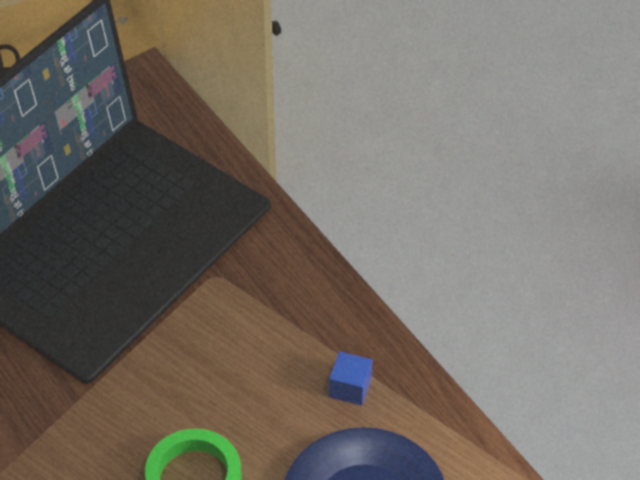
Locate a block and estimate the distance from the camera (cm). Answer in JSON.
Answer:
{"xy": [350, 378], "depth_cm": 189.4}

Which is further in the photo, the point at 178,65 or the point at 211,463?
the point at 178,65

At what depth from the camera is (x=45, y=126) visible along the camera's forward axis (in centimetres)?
203.3

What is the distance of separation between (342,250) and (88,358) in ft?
4.137

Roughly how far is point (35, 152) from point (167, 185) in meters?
0.171

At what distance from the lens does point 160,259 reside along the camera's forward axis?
203.4 centimetres

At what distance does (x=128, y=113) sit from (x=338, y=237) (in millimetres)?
1074

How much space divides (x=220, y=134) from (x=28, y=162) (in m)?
0.267

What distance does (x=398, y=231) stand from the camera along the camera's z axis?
3190 millimetres

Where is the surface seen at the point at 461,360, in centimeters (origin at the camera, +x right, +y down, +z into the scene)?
(25.1, 21.4, 300.7)

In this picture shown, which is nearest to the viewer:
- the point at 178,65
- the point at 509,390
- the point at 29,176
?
the point at 29,176

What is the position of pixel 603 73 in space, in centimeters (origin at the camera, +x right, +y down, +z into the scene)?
(57.7, -33.9, 344.8)

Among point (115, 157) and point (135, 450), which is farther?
point (115, 157)

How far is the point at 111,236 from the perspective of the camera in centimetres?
205.5

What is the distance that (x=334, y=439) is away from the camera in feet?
6.137

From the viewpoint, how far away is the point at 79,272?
202.2 centimetres

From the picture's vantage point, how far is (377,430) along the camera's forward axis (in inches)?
73.85

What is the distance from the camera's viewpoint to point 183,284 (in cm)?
201.1
